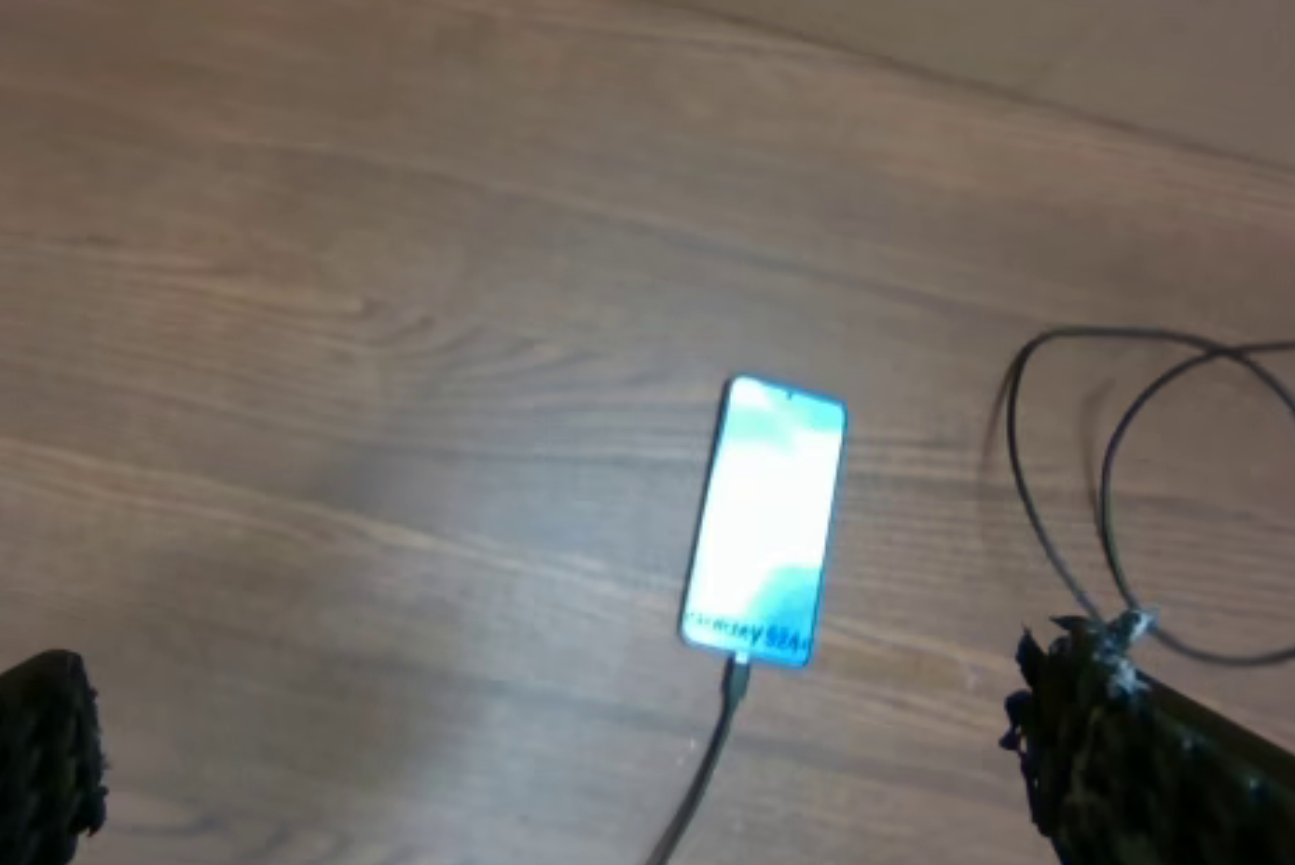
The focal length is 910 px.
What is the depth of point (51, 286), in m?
0.511
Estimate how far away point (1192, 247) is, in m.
0.620
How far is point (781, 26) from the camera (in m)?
0.614
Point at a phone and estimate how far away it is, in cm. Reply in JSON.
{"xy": [778, 443], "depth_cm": 53.7}
